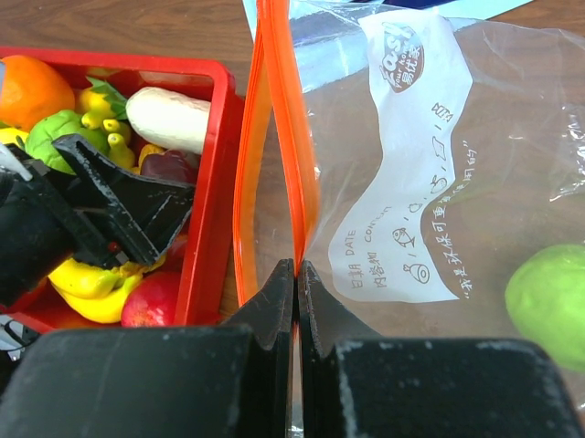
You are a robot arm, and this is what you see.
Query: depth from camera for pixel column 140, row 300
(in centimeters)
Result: 33.2 centimeters.
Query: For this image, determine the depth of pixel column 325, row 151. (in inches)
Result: 12.9 inches.
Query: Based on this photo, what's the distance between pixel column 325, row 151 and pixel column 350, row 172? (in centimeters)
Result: 3.1 centimeters.
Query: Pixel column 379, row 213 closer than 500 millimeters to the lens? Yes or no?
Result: Yes.
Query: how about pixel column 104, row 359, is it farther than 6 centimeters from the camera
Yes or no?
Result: No.
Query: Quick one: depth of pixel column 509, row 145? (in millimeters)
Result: 277 millimeters.
